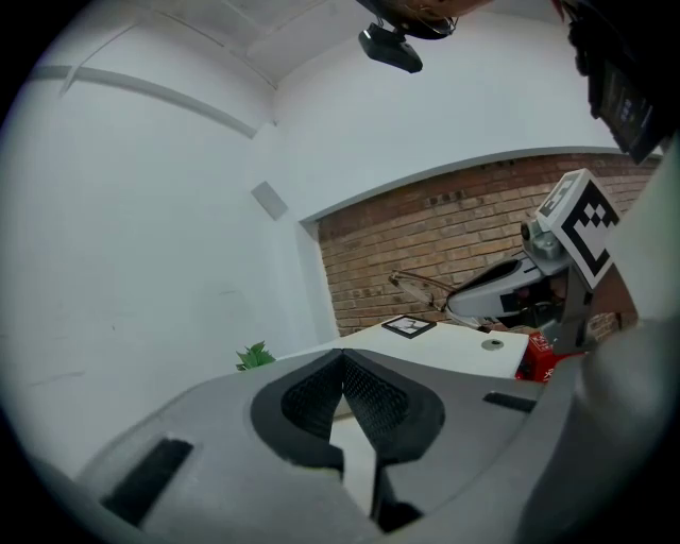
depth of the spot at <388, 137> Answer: 0.657 m
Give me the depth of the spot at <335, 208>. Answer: 0.879 m
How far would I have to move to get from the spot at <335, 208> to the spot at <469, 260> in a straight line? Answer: 0.764 m
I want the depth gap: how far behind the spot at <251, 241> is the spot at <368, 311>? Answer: 0.143 m
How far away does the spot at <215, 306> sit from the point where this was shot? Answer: 0.573 m
